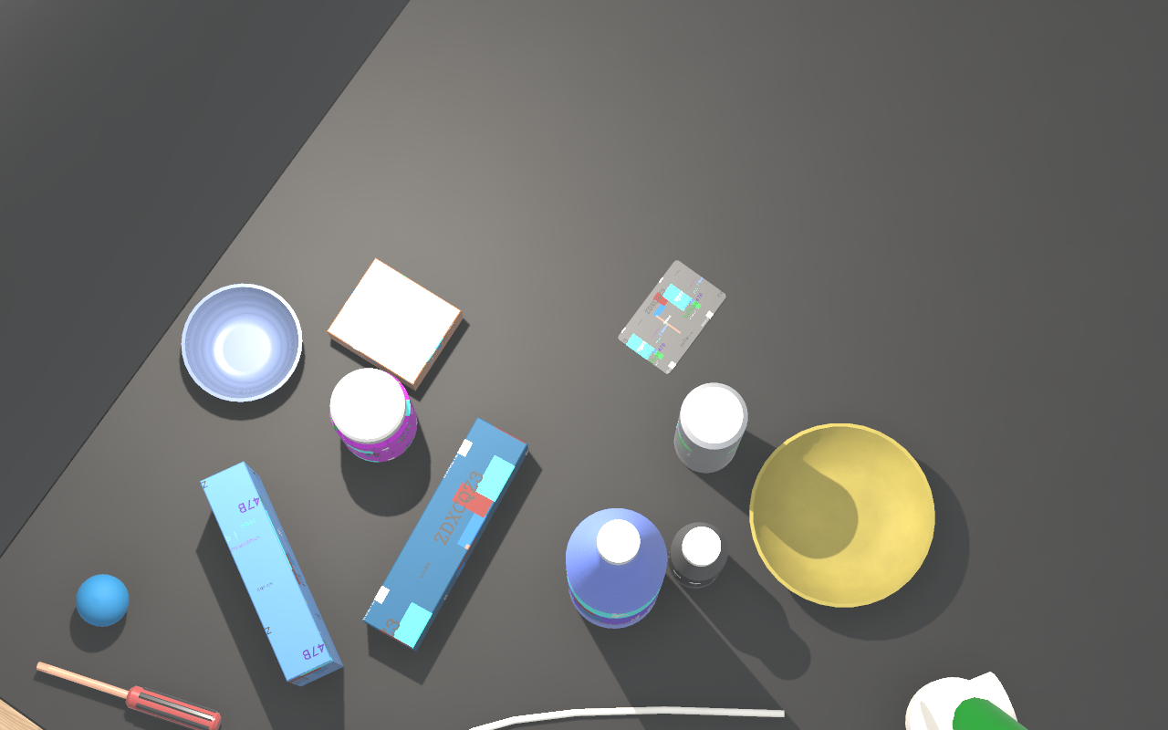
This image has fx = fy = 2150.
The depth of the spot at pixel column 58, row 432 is seven feet.
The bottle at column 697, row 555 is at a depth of five feet.
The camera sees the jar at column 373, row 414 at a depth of six feet.
